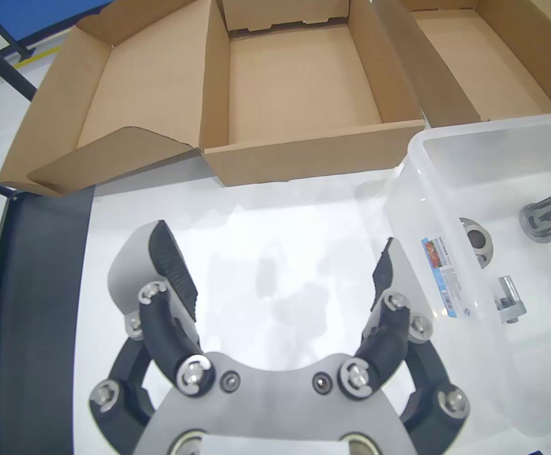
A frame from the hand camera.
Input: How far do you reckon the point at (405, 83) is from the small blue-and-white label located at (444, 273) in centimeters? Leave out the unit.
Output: 19.8
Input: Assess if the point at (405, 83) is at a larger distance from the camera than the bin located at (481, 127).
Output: yes
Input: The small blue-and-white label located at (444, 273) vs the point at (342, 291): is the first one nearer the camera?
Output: yes
